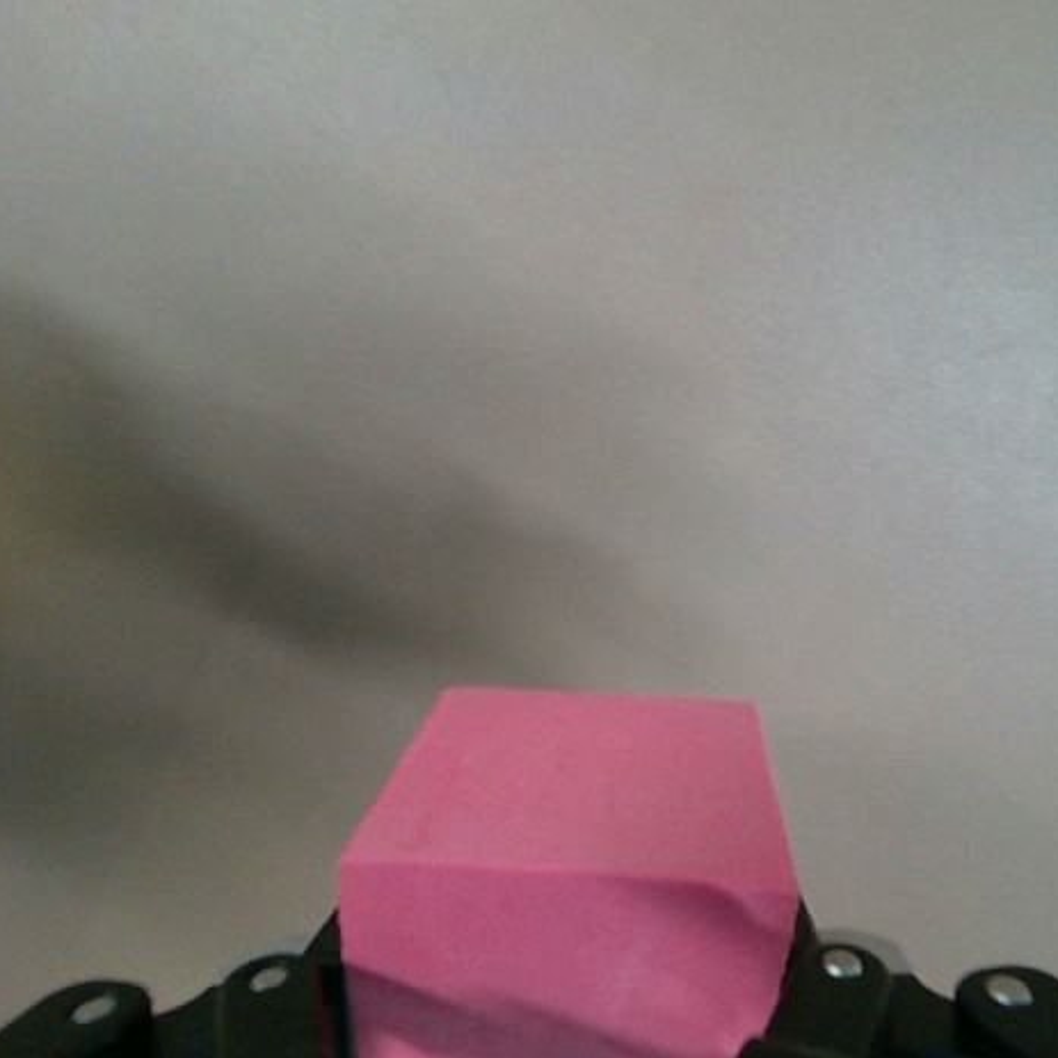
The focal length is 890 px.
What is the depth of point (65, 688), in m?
0.33
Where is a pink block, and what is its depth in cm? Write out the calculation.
Location: (570, 892)
Edge pixels: (341, 892), (798, 892)
Span in pixels = 798 - 341 = 457 px
Real span ~ 5.7 cm
Distance = focal length * real span / span in pixels = 890 * 5.7 / 457 = 11.1 cm
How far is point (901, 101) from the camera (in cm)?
26.4
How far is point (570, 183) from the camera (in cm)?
27.7
